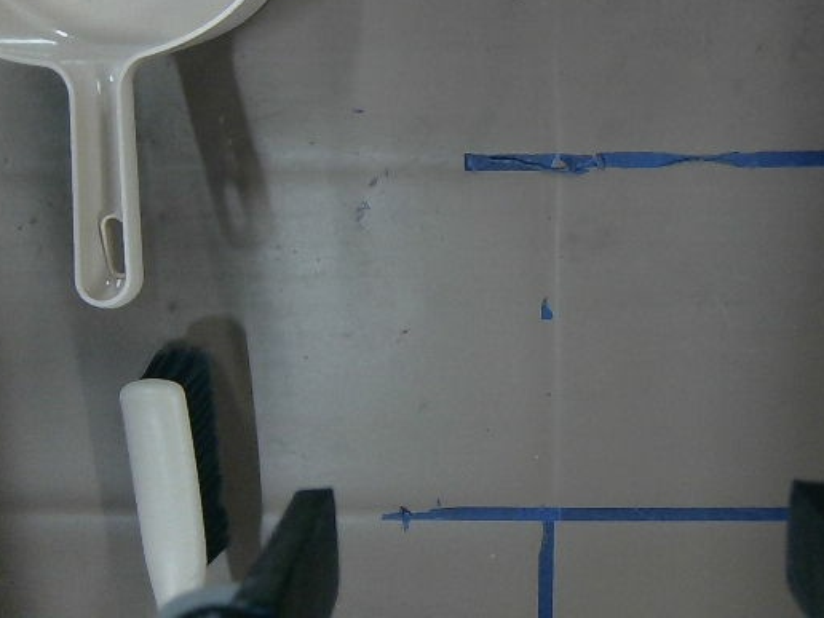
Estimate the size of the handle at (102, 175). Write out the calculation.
Real size ≈ 12.7 cm
Endpoints: (97, 63), (108, 307)
Size in the image = √((108 − 97)² + (307 − 63)²) = 244 px
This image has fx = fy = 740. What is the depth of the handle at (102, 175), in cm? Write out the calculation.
Distance = focal length × real size ÷ size in the image = 740 × 12.7 ÷ 244 = 38.5 cm
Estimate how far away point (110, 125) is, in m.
0.382
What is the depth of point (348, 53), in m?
0.445
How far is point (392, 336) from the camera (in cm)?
47.8
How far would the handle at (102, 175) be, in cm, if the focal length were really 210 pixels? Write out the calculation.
Distance = focal length × real size ÷ size in the image = 210 × 12.7 ÷ 244 = 10.9 cm
